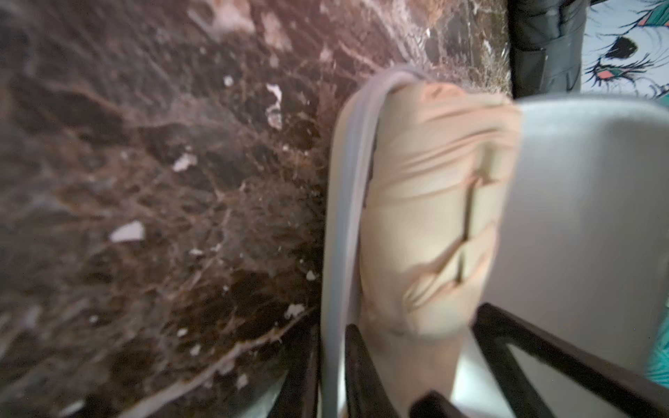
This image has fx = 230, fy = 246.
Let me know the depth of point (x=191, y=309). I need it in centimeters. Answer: 6.7
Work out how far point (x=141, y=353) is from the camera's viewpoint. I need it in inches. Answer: 2.4
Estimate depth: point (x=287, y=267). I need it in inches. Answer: 3.4
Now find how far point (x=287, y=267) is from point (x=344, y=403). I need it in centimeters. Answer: 4.7
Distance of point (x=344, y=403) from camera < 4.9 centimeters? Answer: no
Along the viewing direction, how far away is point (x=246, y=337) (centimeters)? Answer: 7.9
